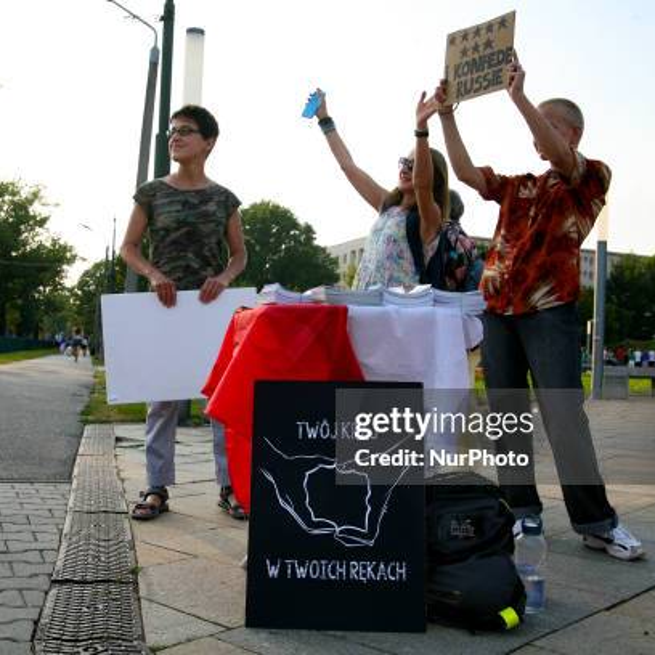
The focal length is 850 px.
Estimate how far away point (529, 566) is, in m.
3.385
